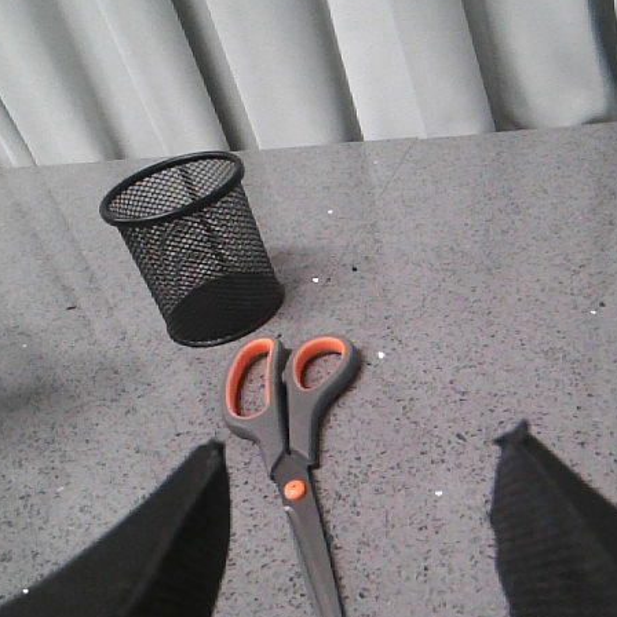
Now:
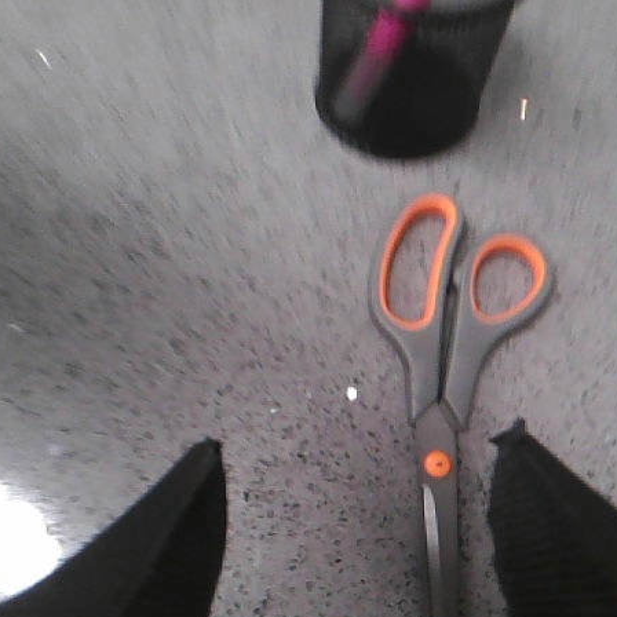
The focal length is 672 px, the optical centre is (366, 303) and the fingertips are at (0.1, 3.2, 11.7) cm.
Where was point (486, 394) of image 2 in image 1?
[329, 439]
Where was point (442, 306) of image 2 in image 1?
[278, 396]
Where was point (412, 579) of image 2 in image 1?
[297, 580]
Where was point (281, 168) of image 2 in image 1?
[151, 379]
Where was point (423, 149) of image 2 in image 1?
[251, 326]
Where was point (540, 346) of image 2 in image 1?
[363, 395]
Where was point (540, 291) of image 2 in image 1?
[344, 358]
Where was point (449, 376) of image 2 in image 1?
[290, 432]
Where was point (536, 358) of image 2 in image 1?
[362, 403]
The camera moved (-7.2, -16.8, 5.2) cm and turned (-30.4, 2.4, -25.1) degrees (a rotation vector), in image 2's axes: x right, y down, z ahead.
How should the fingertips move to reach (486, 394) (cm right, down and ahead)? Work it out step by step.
Match in image 1: (329, 439)
Lens distortion: small
Corrected for the turn = (329, 439) rotated by (30.4, -2.4, 25.1) degrees = (323, 47)
Shift in y = 47 - 394 = -347 px
Pixels from centre = 47 - 303 = -256 px
Depth = (focal length · move down - pixels from centre · move ahead) / shift = (672 · (-16.8) - (-256) · 5.2) / (-347) = (-11289.6 - (-1331.2)) / (-347) = -9958.4 / (-347) = 28.7 cm
Right of the camera = (x - centre x) · depth / focal length = (486 - 366) · 28.7 / 672 = 5.1 cm
Down from the camera = (y - centre y) · depth / focal length = (394 - 303) · 28.7 / 672 = 3.9 cm
Offset = (right, down, depth) - fingertips = (5.1, 3.9, 28.7) - (0.1, 3.2, 11.7) = (5.0, 0.7, 17.0) cm
Between the fingers? no
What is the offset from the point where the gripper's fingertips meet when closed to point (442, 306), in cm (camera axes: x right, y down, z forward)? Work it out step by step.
Match in image 1: (278, 396)
Lens distortion: small
Corrected for the turn = (278, 396) rotated by (30.4, -2.4, 25.1) degrees = (290, -24)
Shift in y = -24 - 306 = -330 px
Pixels from centre = -24 - 303 = -327 px
Depth = (focal length · move down - pixels from centre · move ahead) / shift = (672 · (-16.8) - (-327) · 5.2) / (-330) = (-11289.6 - (-1700.4)) / (-330) = -9589.2 / (-330) = 29.1 cm
Right of the camera = (x - centre x) · depth / focal length = (442 - 366) · 29.1 / 672 = 3.3 cm
Down from the camera = (y - centre y) · depth / focal length = (306 - 303) · 29.1 / 672 = 0.1 cm
Offset = (right, down, depth) - fingertips = (3.3, 0.1, 29.1) - (0.1, 3.2, 11.7) = (3.2, -3.1, 17.4) cm
Between the fingers? no
